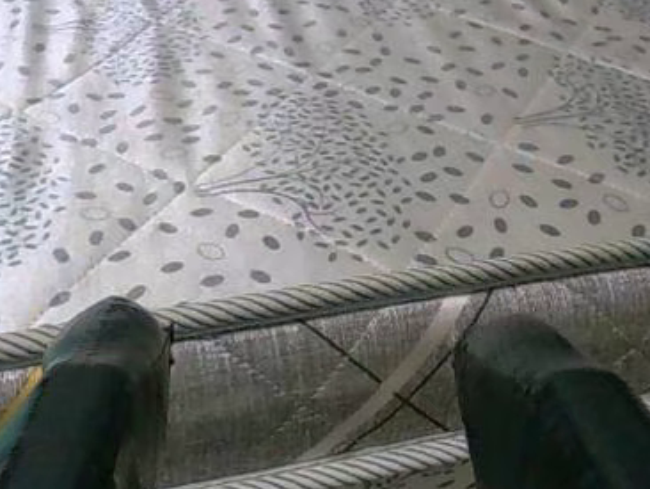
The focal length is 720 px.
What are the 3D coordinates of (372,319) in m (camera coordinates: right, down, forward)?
(0.017, 0.028, 0.269)

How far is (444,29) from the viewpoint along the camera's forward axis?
0.414 meters

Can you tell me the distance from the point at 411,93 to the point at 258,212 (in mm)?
116

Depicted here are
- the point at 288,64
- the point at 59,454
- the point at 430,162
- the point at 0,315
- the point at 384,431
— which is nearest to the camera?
the point at 59,454

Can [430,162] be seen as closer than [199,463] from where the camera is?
No

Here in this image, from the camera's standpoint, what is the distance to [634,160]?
1.133 feet

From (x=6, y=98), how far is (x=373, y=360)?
0.688 feet

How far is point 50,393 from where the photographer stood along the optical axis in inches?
2.66

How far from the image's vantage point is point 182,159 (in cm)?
31.3

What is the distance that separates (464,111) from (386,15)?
93 mm

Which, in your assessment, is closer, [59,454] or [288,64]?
[59,454]

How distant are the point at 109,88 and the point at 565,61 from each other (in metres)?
0.236

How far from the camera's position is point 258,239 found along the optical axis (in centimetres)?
28.4

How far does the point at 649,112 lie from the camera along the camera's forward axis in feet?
1.228

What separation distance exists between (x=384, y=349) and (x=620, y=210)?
125 millimetres

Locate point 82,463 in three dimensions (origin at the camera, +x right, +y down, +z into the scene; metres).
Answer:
(-0.021, 0.019, 0.059)

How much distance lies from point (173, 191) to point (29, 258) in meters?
0.065

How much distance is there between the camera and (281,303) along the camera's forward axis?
0.862ft

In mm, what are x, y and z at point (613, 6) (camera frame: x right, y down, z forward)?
(166, -137, 451)

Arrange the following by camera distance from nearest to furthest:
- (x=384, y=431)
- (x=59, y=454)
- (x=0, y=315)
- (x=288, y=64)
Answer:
(x=59, y=454)
(x=0, y=315)
(x=384, y=431)
(x=288, y=64)

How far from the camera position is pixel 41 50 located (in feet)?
1.188

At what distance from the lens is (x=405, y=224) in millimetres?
299

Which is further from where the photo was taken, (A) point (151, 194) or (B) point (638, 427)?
(A) point (151, 194)
